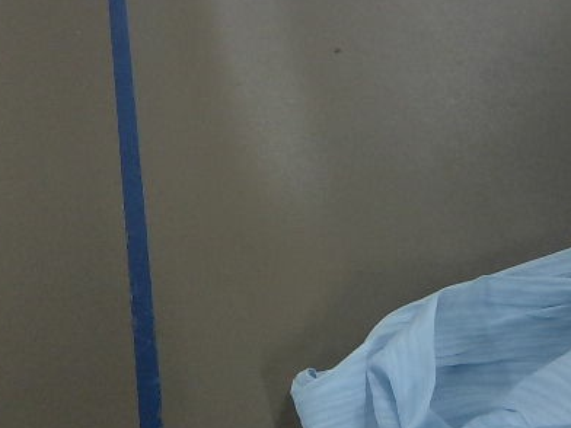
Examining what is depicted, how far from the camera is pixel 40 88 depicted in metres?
0.371

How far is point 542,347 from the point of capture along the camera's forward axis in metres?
0.318

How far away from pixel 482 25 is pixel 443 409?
0.225 metres

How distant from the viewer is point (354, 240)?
1.112 ft

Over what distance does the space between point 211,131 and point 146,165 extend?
0.126 ft

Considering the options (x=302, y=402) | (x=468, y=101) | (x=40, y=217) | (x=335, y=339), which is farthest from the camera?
(x=468, y=101)

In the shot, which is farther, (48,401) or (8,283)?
(8,283)

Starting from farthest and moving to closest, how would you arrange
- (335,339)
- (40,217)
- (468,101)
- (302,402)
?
(468,101) → (40,217) → (335,339) → (302,402)

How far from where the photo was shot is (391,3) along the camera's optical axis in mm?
400

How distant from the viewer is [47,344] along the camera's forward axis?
0.317 meters

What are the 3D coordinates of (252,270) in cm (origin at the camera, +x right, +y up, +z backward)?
(-1.6, -2.7, -33.2)

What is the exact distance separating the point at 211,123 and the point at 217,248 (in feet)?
0.235

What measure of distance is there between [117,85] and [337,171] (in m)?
0.129

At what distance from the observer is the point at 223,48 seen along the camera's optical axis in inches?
15.12

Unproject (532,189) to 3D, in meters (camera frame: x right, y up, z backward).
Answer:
(0.131, 0.013, -0.352)

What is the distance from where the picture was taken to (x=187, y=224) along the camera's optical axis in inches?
13.42

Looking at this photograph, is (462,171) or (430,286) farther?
(462,171)

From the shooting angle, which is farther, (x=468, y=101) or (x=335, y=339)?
(x=468, y=101)

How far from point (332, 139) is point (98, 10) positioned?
15.5cm

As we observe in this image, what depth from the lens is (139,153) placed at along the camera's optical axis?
357 millimetres

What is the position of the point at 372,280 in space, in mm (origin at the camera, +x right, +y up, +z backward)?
(43, -33, -331)

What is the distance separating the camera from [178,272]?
331mm

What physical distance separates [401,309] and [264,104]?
0.440 feet
